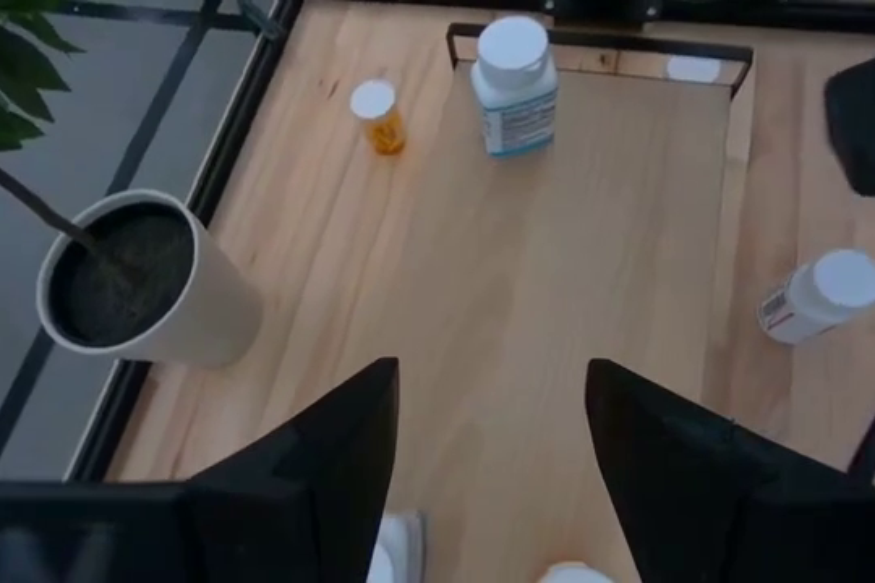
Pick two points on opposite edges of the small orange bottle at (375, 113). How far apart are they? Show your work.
Physical size: about 7.3 cm
Endpoints: (368, 82), (386, 154)
Size in the image = sqrt((386 - 368)^2 + (154 - 82)^2) = 74 px
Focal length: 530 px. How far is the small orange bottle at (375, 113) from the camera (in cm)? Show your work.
Distance = focal length * physical size / size in the image = 530 * 7.3 / 74 = 52.3 cm
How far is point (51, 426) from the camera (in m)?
1.45
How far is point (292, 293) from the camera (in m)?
0.52
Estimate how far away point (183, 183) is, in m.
1.75
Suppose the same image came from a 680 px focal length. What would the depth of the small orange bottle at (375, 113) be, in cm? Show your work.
Distance = focal length * physical size / size in the image = 680 * 7.3 / 74 = 67.1 cm
